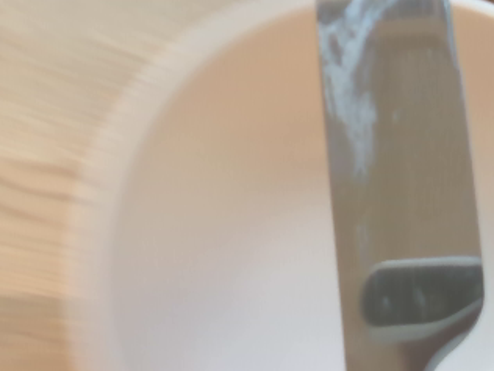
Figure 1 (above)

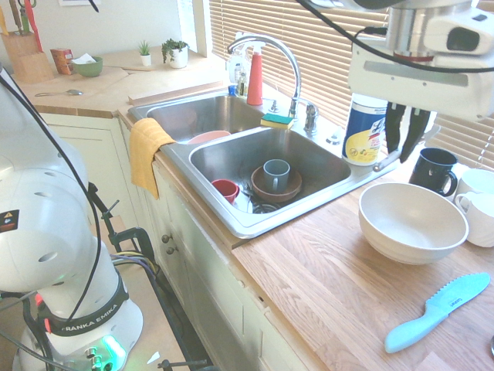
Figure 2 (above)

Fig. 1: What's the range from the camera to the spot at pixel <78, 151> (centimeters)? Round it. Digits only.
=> 35
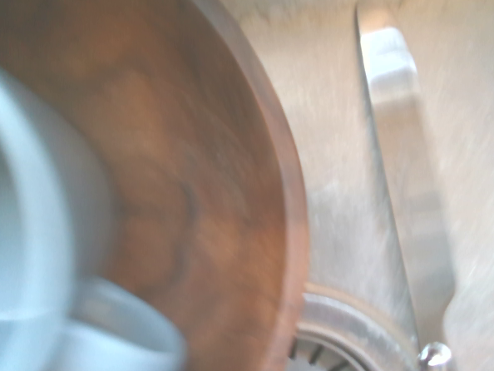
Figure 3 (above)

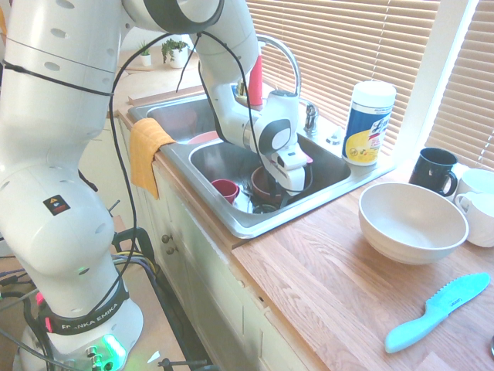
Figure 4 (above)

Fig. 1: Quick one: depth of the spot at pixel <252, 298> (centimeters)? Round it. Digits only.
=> 34
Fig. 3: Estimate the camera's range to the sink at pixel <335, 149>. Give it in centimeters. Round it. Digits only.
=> 19
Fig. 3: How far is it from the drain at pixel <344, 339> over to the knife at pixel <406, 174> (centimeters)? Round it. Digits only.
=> 7
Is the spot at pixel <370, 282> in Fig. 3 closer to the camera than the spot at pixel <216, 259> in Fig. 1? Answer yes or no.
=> Yes
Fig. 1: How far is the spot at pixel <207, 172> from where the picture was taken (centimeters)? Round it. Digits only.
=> 32
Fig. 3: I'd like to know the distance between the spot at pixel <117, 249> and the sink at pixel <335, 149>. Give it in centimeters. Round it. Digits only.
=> 9
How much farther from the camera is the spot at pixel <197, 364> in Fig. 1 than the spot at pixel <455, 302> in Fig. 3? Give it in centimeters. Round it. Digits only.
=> 13
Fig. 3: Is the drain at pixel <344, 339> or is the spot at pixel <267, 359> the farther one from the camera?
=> drain at pixel <344, 339>
